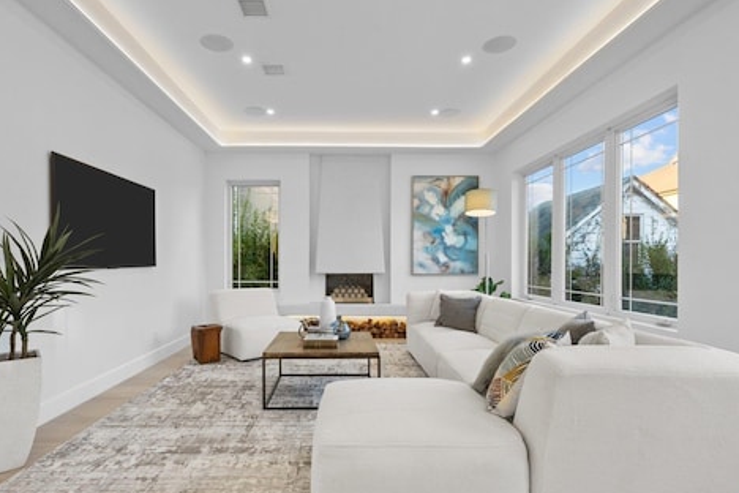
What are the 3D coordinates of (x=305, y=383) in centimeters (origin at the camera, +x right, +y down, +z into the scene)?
(-59, 124, 369)

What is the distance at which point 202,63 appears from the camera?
3.88 meters

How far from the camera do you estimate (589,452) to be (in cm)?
157

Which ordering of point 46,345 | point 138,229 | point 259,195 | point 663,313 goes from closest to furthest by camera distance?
point 46,345
point 663,313
point 138,229
point 259,195

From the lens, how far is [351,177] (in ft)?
21.0

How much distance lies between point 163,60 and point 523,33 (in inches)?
126

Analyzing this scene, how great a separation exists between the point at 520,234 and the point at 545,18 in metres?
2.97

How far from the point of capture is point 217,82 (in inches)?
168

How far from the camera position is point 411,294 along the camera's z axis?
4924 mm

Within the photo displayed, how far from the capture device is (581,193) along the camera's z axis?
445 centimetres

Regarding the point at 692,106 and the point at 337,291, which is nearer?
the point at 692,106

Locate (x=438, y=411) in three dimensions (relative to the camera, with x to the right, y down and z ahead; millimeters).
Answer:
(298, 740, 1848)

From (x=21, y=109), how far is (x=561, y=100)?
14.9ft

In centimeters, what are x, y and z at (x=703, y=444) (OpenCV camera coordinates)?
(122, 73, 158)

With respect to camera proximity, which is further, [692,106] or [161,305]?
[161,305]

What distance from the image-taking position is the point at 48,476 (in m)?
2.01

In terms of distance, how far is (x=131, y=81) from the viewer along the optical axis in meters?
3.67

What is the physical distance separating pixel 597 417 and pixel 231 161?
566cm

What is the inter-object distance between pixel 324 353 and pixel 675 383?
2.10m

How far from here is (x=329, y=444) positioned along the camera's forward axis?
5.17ft

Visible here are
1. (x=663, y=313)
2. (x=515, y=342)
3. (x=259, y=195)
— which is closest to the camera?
(x=515, y=342)

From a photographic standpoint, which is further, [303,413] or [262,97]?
[262,97]

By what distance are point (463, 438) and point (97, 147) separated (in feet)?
11.9
